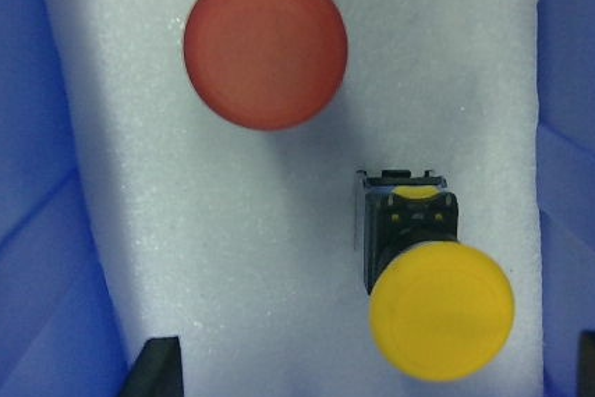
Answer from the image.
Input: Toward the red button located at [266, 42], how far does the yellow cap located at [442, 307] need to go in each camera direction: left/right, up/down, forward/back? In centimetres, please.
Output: Left by 4 cm / up by 7 cm / back by 2 cm.
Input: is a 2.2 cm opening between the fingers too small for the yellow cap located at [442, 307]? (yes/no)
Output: Yes.
